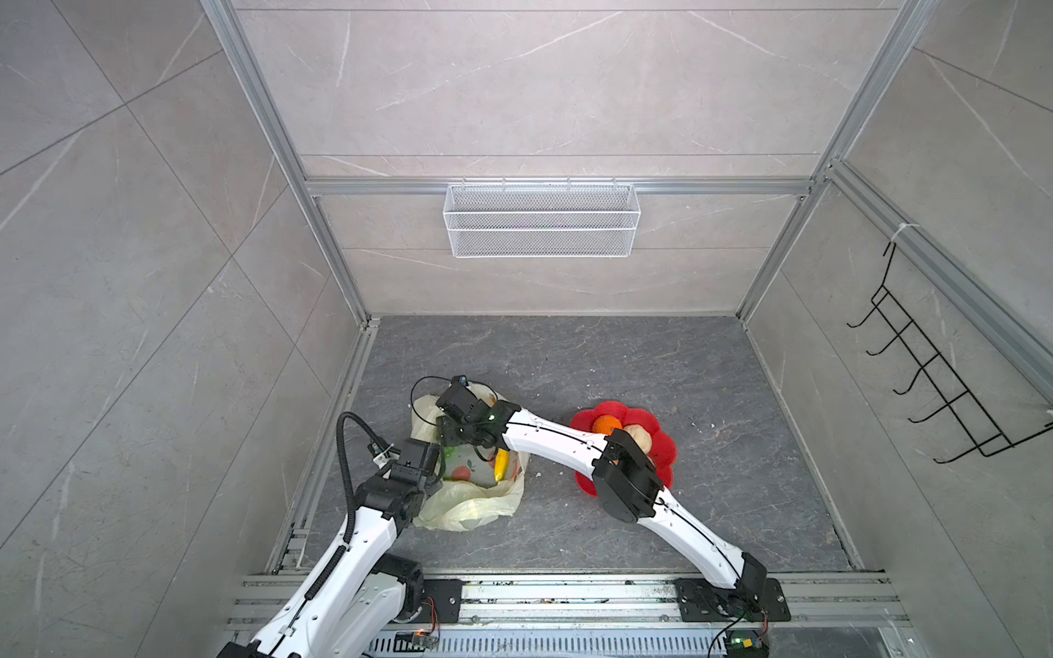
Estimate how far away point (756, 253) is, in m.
1.103
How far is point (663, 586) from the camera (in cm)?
77.7
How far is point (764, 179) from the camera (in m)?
0.918
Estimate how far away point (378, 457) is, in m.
0.732
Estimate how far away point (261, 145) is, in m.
0.821
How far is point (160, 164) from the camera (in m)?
0.601
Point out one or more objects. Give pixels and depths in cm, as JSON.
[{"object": "black wire hook rack", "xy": [989, 440], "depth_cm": 59.3}, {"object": "aluminium base rail", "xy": [488, 602], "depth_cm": 76.3}, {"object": "white wire mesh basket", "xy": [478, 226], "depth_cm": 95.2}]
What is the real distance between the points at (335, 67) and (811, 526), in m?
1.332
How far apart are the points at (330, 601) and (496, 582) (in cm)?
40.7
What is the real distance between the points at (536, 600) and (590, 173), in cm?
91.0
